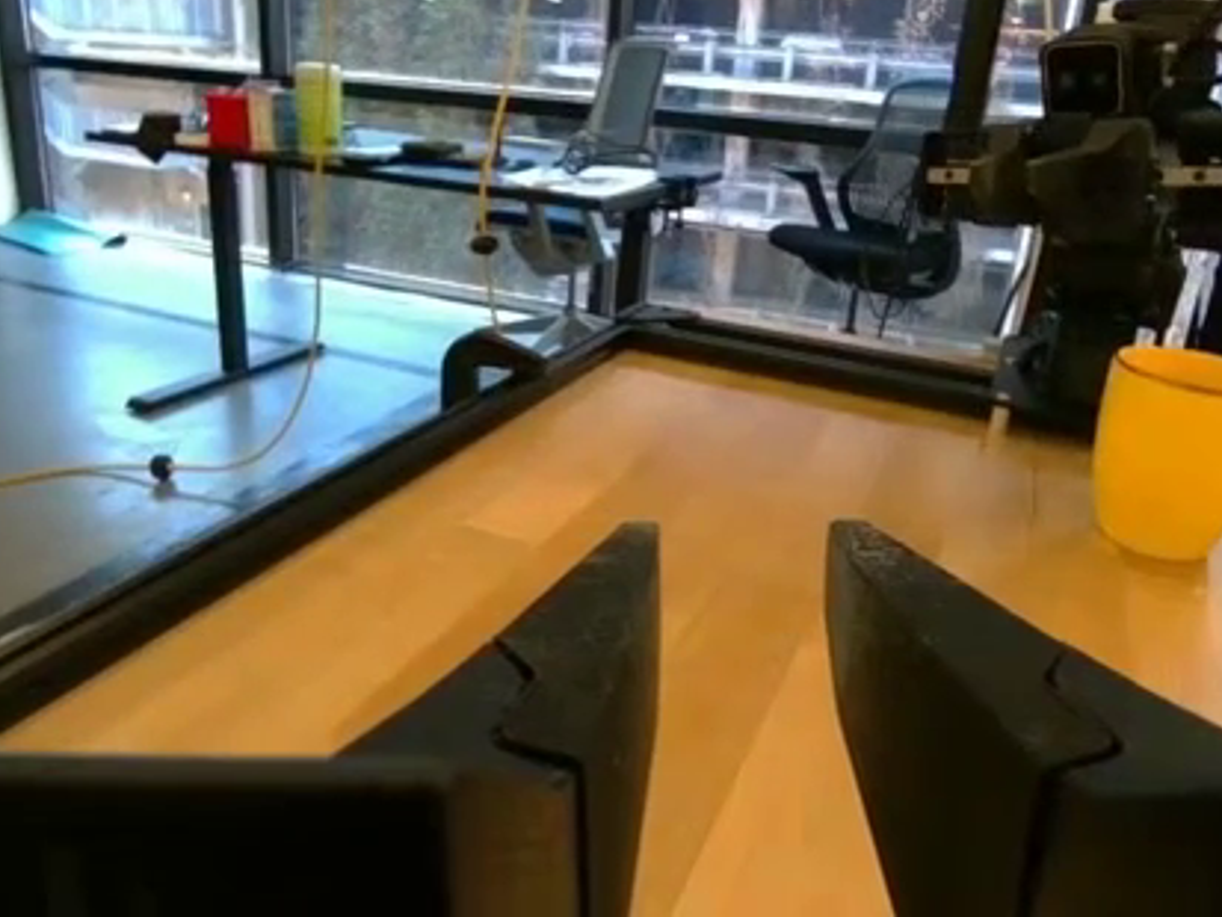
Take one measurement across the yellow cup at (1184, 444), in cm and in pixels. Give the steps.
Real span ≈ 12.4 cm
Opposite edges: (1156, 557), (1207, 354)
Span in pixels = √((1207 - 1156)² + (557 - 354)²) = 209 px
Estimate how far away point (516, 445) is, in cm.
62.8
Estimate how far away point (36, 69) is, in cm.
413.0
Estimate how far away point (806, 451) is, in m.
0.65
